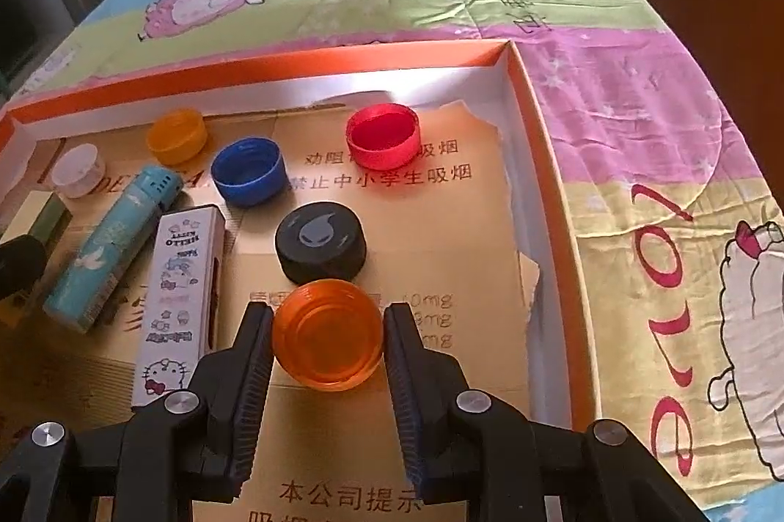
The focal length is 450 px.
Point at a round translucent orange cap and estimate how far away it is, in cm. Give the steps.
Position in the image: (325, 336)
Edges: (327, 278), (327, 391)
Size in the image = 391 − 278 = 113 px
Actual size ≈ 3.1 cm
Depth = focal length × actual size ÷ size in the image = 450 × 3.1 ÷ 113 = 12.3 cm
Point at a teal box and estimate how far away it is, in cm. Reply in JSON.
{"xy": [77, 300], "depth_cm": 14.6}
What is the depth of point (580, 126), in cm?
18.3
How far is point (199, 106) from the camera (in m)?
0.222
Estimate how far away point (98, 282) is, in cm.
15.3
